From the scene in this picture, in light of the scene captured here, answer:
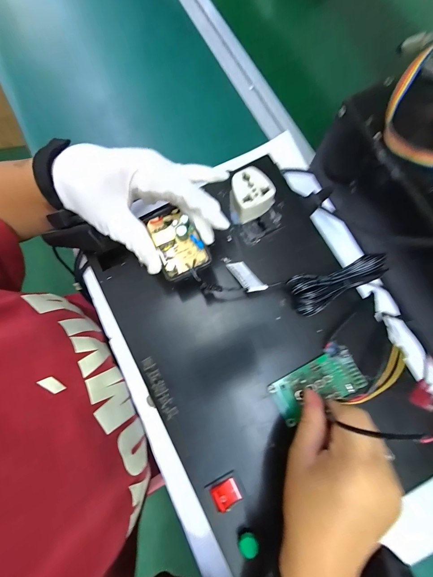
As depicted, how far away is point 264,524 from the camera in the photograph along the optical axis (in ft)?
0.765

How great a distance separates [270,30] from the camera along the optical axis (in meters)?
1.016

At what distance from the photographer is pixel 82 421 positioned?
0.238 meters

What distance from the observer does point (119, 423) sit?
0.872ft

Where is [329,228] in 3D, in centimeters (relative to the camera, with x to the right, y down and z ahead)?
(13.4, -7.1, 32.3)

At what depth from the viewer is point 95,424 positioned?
247mm

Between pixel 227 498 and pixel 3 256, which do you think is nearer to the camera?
pixel 227 498

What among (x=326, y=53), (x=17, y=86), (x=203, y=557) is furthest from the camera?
(x=326, y=53)

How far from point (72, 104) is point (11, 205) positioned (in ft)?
1.203

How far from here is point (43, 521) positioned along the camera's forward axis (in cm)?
16.9

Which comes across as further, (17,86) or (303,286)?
(17,86)

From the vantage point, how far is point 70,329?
0.862 feet

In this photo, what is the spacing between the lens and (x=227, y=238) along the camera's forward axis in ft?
0.931

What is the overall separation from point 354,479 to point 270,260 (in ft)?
0.610

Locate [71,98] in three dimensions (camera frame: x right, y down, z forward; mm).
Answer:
(-270, -352, 506)

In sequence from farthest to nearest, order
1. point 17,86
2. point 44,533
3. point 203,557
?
1. point 17,86
2. point 203,557
3. point 44,533

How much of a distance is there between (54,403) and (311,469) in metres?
0.205

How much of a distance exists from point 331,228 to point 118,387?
0.301m

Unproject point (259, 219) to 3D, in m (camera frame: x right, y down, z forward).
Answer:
(0.044, -0.072, 0.283)

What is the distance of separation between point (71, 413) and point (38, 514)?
2.88 inches

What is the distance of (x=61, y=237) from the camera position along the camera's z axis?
263 millimetres

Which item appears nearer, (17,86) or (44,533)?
(44,533)

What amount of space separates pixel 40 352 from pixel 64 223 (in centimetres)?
11.5
